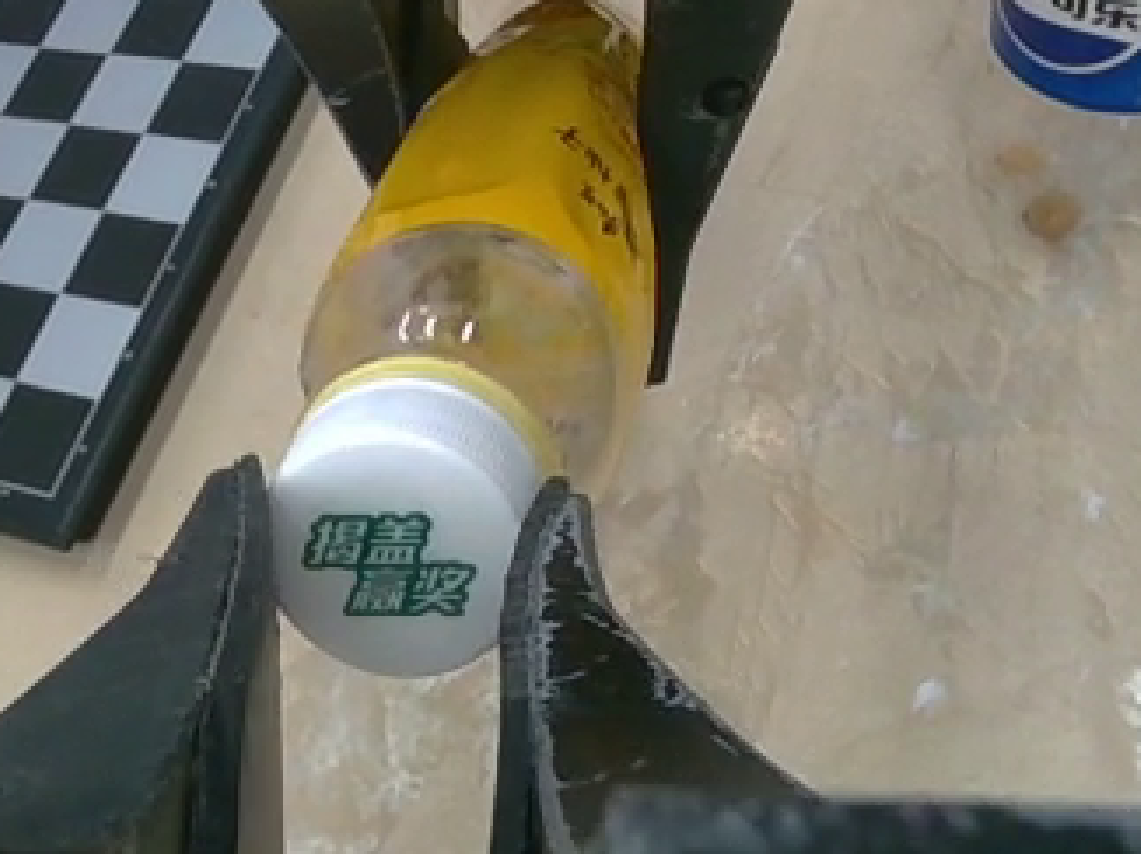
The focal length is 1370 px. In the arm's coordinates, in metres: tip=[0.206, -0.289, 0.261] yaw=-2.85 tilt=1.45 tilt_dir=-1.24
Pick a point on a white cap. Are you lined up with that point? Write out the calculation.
White cap: at (407, 481)
Spot straight below the gripper: (405, 516)
Offset right in the picture ≈ 0.004 m
Offset up in the picture ≈ -0.001 m
Picture right, in the arm's axes = (cos(yaw), sin(yaw)) = (cos(-2.85), sin(-2.85)) = (-0.958, -0.287)
Picture up, in the arm's axes = (-sin(yaw), cos(yaw)) = (0.287, -0.958)
Move = offset right × picture right + offset up × picture up = 0.004 × (-0.958, -0.287) + (-0.001) × (0.287, -0.958) = (-0.004, 0.000) m
New position = tip + move = (0.206, -0.289) + (-0.004, 0.000) = (0.202, -0.289) m
Distance to move = √((-0.004)² + 0.000²) = 0.004 m
Lined up (within 0.02 m)? 0.004 < 0.02, so yes
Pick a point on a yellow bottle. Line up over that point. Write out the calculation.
Yellow bottle: at (477, 341)
Spot straight below the gripper: (405, 516)
Offset right in the picture ≈ 0.007 m
Offset up in the picture ≈ 0.025 m
Picture right, in the arm's axes = (cos(yaw), sin(yaw)) = (cos(-2.85), sin(-2.85)) = (-0.958, -0.287)
Picture up, in the arm's axes = (-sin(yaw), cos(yaw)) = (0.287, -0.958)
Move = offset right × picture right + offset up × picture up = 0.007 × (-0.958, -0.287) + 0.025 × (0.287, -0.958) = (0.000, -0.026) m
New position = tip + move = (0.206, -0.289) + (0.000, -0.026) = (0.206, -0.315) m
Distance to move = √(0.000² + (-0.026)²) = 0.026 m
Lined up already (within 0.02 m)? 0.026 ≥ 0.02, so no
